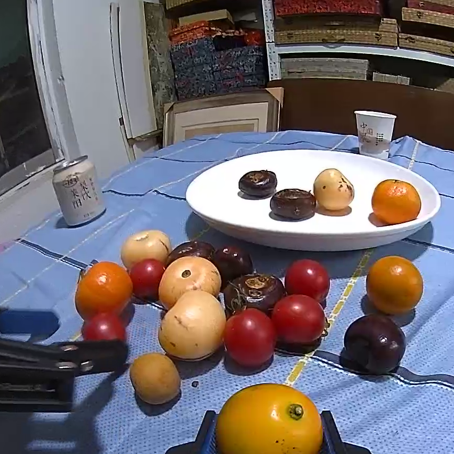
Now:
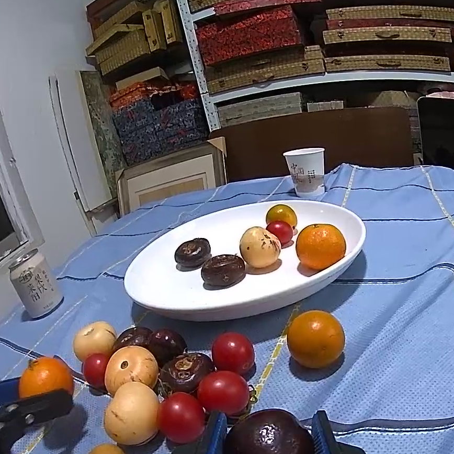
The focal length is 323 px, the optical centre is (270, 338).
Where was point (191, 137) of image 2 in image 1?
[249, 83]
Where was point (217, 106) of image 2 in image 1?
[281, 57]
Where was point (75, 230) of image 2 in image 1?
[114, 155]
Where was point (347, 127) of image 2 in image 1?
[409, 104]
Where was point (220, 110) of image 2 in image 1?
[284, 61]
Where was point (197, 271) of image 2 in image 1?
[265, 200]
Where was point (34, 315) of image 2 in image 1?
[71, 222]
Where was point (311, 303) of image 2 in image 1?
[384, 252]
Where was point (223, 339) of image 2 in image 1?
[299, 265]
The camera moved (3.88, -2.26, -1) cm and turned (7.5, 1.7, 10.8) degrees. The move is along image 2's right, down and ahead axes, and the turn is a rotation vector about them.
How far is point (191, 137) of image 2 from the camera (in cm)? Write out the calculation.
Match in image 1: (249, 83)
Lens distortion: too large to triangulate
Estimated depth ≈ 135.7 cm
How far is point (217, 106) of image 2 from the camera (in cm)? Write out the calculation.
Match in image 1: (281, 57)
Lens distortion: too large to triangulate
Estimated depth ≈ 120.6 cm
